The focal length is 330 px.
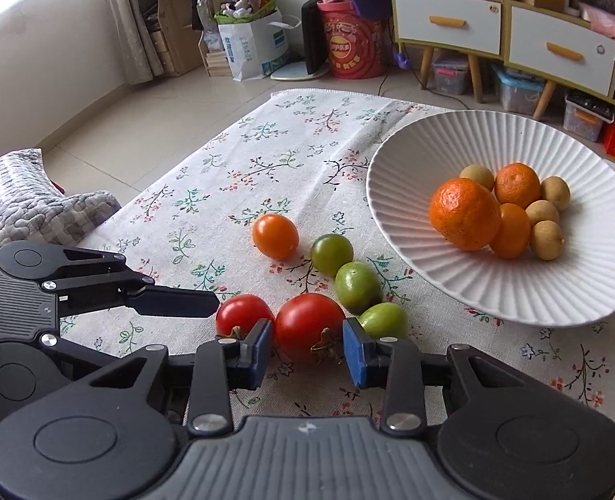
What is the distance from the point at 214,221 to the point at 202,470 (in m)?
0.251

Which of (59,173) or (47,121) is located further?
(47,121)

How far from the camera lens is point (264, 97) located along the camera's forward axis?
4.128ft

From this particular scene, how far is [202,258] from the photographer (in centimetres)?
24.8

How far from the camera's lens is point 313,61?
4.002 ft

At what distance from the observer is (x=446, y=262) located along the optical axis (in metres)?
0.169

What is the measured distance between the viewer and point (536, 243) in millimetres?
168

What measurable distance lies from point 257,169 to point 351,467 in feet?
0.979

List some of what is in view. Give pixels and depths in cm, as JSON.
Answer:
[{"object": "smaller red tomato", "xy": [242, 313], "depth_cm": 16.5}, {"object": "white ribbed plate", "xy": [529, 294], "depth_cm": 14.5}, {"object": "orange tomato", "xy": [275, 236], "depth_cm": 22.0}, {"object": "larger red tomato", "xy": [308, 325], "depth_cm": 15.9}, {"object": "red bucket", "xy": [355, 49], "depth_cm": 111.9}, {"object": "cushioned seat", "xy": [39, 201], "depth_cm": 28.7}]

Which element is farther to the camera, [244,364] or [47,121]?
[47,121]

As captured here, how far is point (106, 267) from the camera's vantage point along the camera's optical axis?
0.167 m

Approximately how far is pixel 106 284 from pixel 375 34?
1.336 metres

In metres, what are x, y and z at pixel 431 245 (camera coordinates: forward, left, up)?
(0.180, -0.071, 0.003)

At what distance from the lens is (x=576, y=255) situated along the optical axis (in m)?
0.163

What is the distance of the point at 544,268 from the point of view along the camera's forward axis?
0.167 metres

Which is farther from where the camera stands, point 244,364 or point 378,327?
point 378,327

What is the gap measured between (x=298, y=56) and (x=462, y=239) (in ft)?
5.334

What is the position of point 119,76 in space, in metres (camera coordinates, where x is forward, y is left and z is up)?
(1.757, 1.288, 1.191)
